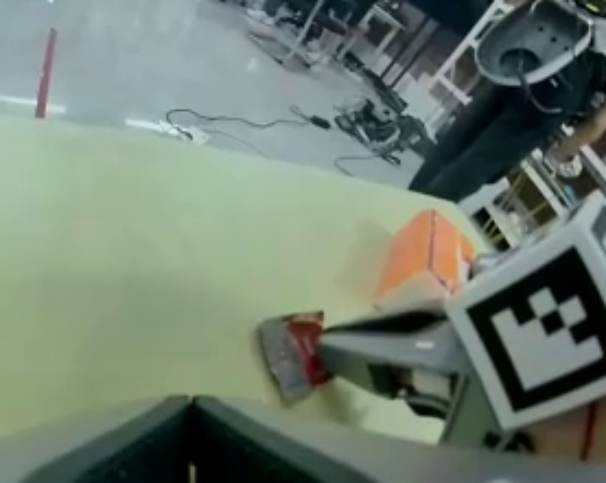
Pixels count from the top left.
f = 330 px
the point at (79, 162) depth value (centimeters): 21
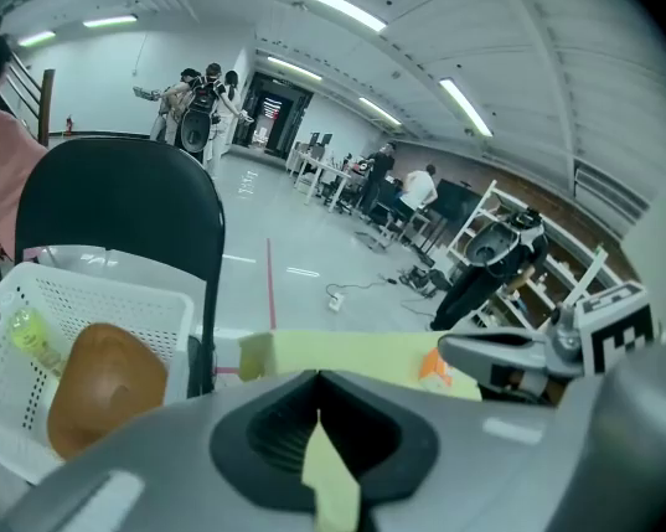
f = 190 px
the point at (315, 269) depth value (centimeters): 161
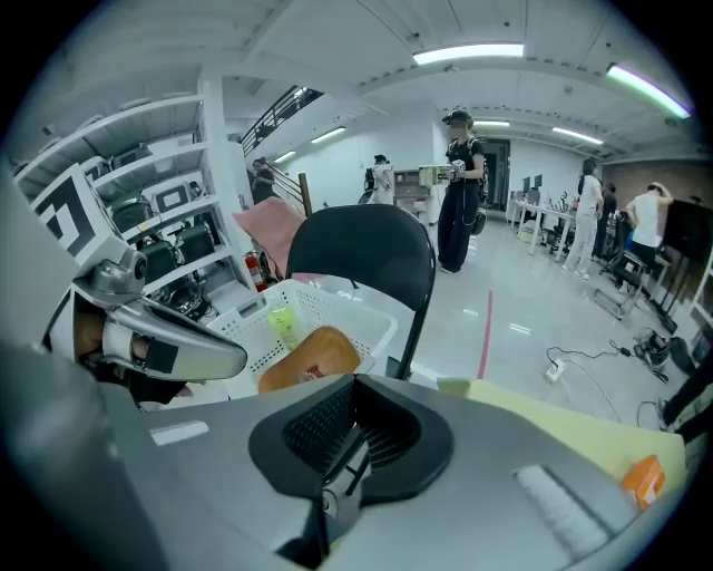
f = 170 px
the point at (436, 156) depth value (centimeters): 285
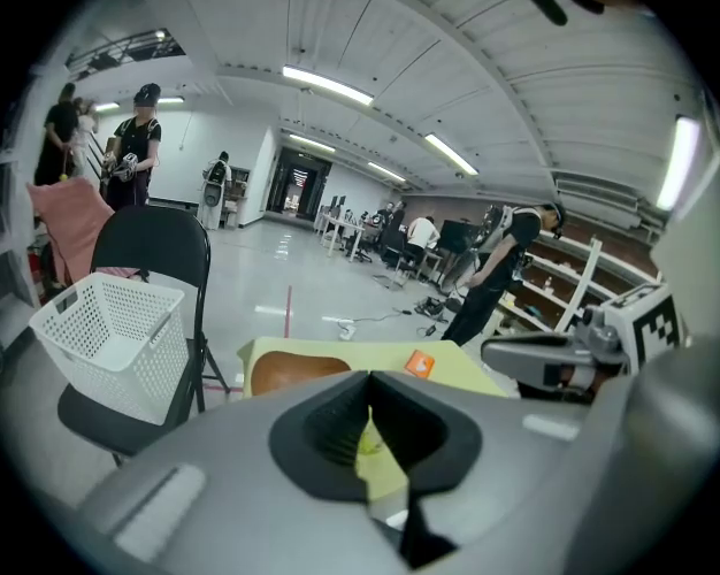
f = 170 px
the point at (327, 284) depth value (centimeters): 216
